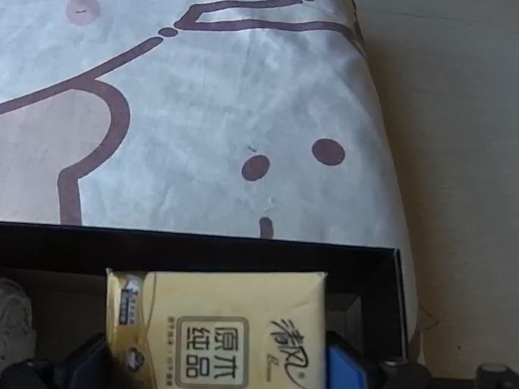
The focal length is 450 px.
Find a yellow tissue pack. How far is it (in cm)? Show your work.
Location: (219, 352)
Edge pixels: (110, 352), (325, 353)
Size in the image = sqrt((325 - 110)^2 + (353 - 352)^2) = 215 px
Physical size: about 6.2 cm
Distance from the camera = focal length * physical size / size in the image = 450 * 6.2 / 215 = 13.0 cm
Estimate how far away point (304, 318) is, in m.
0.125
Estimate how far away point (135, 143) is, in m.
0.256
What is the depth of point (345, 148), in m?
0.259
